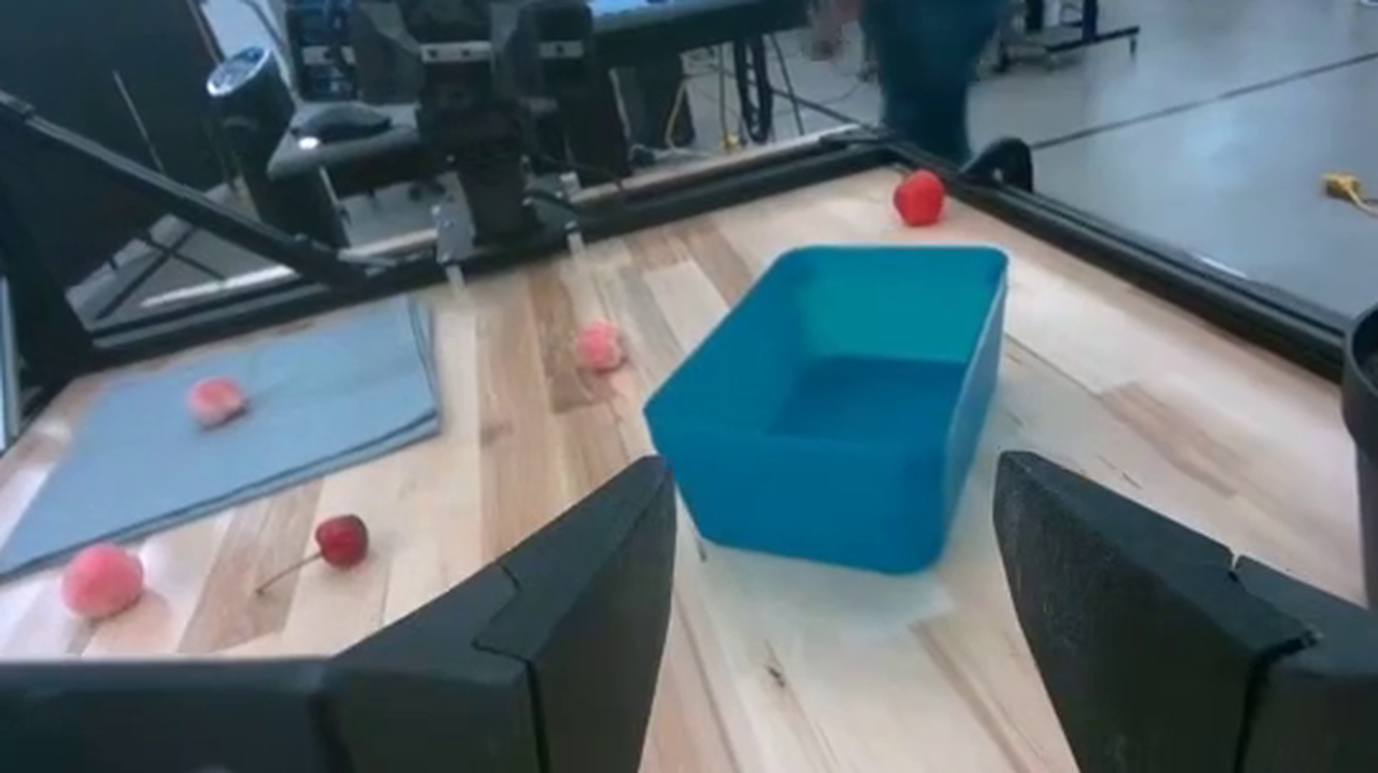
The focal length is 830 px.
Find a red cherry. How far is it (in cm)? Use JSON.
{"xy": [917, 197], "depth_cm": 65.1}
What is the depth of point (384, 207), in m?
1.042
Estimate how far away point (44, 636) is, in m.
0.376
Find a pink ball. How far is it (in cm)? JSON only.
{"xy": [105, 570], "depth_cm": 38.2}
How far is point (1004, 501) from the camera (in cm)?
10.4
